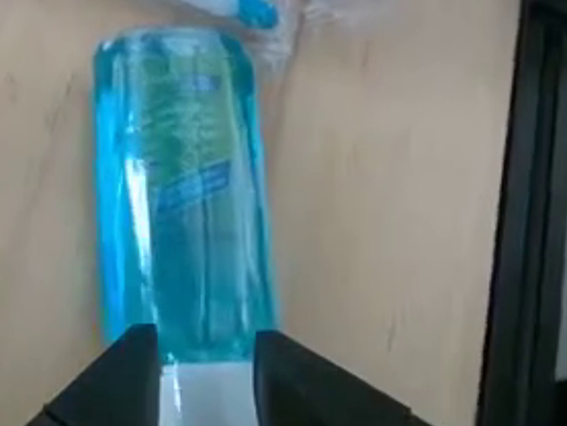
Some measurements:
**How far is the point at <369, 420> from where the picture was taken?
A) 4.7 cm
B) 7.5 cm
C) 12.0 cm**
B

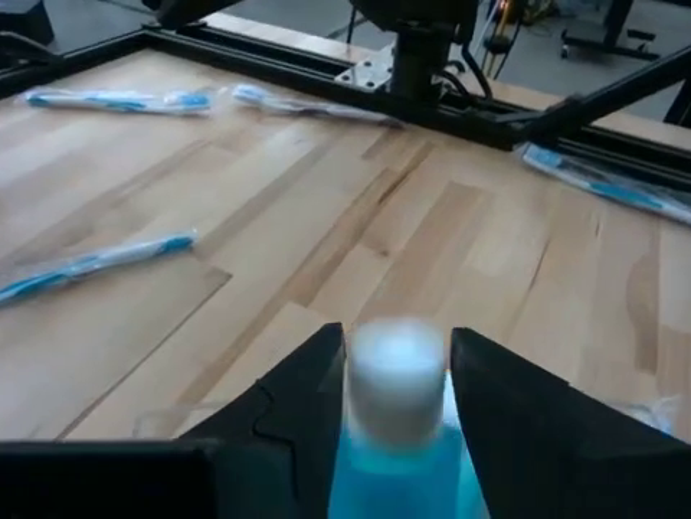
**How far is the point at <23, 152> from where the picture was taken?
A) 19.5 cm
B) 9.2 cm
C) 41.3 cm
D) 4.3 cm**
C

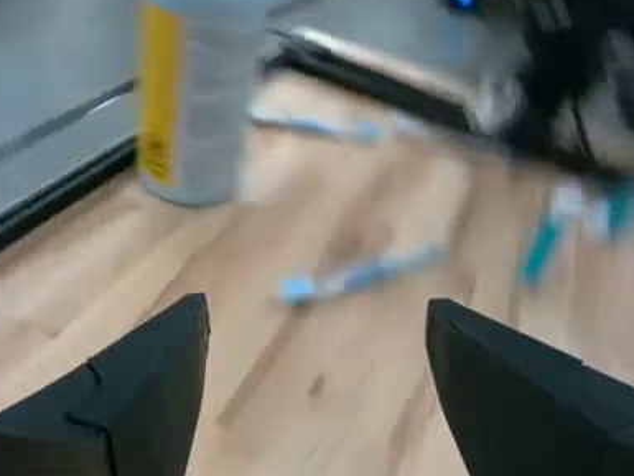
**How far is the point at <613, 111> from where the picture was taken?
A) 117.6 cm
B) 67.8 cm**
B

